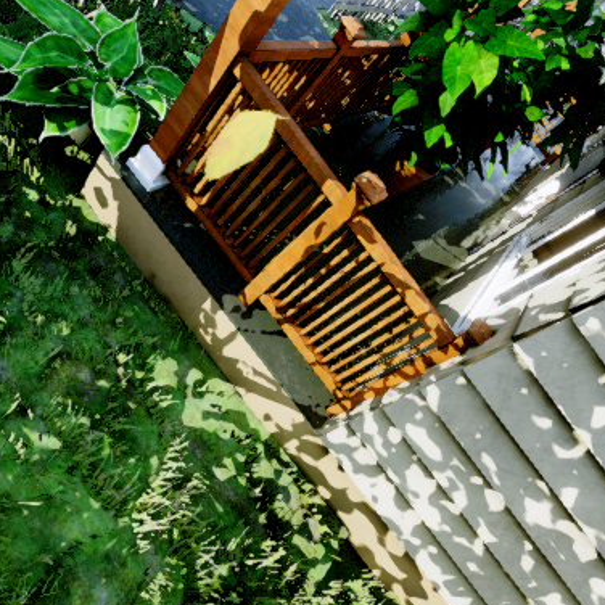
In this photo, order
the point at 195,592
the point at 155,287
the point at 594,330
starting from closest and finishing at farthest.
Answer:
the point at 594,330 → the point at 195,592 → the point at 155,287

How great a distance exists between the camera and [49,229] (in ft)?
9.59

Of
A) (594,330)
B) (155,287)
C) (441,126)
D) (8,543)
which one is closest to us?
(594,330)

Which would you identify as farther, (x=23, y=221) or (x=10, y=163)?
(x=10, y=163)

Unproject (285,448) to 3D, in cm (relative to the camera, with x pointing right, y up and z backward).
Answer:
(-10, -90, -311)

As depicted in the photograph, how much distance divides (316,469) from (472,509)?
3.05 feet

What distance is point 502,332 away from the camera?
2.27 meters

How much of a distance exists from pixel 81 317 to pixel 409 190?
11.4 ft

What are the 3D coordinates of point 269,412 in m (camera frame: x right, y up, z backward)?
(-0.20, -0.67, -3.06)

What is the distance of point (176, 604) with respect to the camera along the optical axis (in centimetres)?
232

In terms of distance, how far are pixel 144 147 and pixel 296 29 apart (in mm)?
4351

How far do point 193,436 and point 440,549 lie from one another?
149cm

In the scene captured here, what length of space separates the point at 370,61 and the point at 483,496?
3.13m

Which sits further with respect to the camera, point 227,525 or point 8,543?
point 227,525

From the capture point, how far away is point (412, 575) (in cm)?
296

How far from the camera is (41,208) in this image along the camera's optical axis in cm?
296

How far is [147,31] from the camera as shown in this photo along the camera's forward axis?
427 centimetres

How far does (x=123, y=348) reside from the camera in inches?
106

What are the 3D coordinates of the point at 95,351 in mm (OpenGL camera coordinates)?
(-1090, -267, -2719)

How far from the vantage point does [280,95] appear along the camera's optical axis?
330 centimetres

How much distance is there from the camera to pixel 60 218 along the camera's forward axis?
301 centimetres

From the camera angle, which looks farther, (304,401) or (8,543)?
(304,401)

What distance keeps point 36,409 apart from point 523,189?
284 inches
